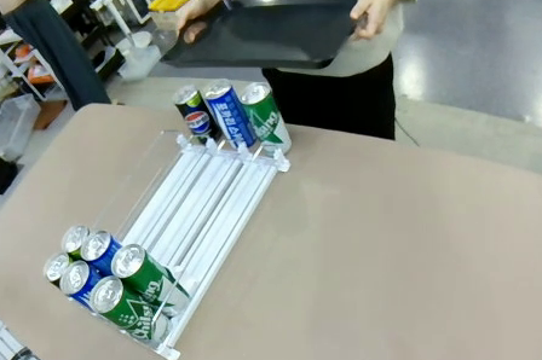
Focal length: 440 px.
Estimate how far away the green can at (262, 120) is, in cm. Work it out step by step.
True size: about 5.0 cm
Edge pixels: (251, 125), (279, 113)
Size in pixels = sqrt((279 - 251)^2 + (125 - 113)^2) = 30 px
Distance = focal length * true size / size in pixels = 440 * 5.0 / 30 = 73.3 cm
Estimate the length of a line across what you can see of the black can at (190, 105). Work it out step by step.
True size: about 11.2 cm
Edge pixels: (181, 87), (209, 138)
Size in pixels = sqrt((209 - 181)^2 + (138 - 87)^2) = 58 px
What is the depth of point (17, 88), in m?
3.395
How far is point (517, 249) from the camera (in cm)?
51.8
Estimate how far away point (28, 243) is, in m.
0.917
